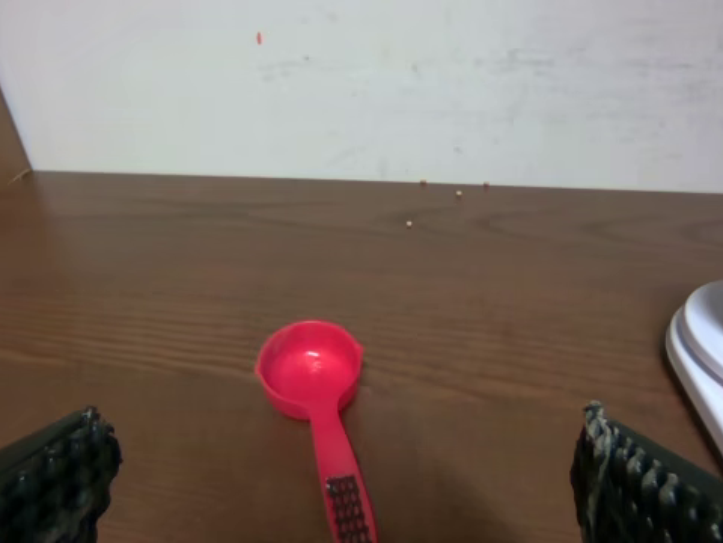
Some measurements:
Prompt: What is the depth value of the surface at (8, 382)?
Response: About 33.2 centimeters

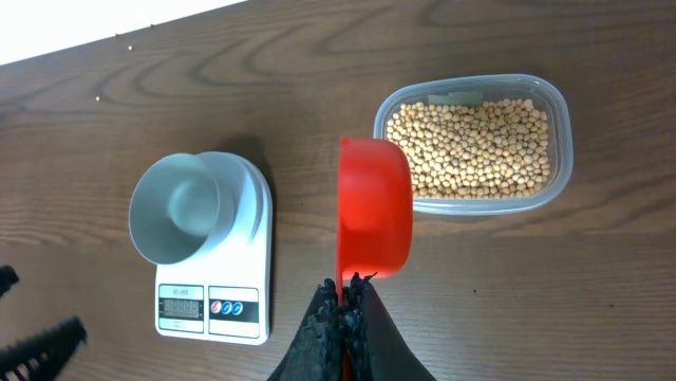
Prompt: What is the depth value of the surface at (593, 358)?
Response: About 29.3 centimeters

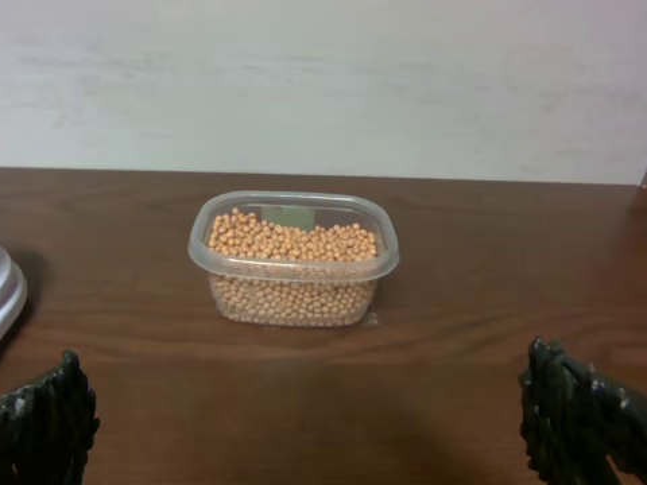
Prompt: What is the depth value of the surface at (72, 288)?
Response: About 37.3 centimeters

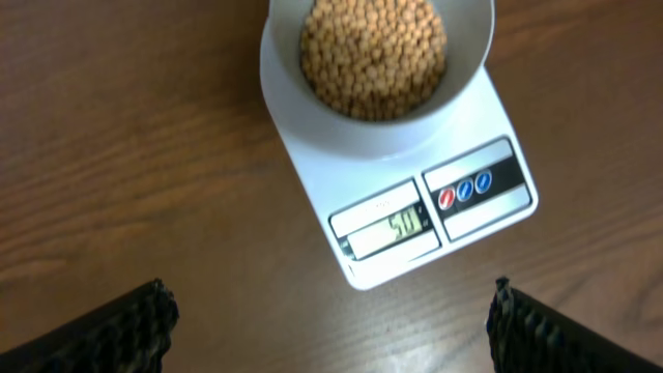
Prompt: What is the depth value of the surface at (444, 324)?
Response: About 25.8 centimeters

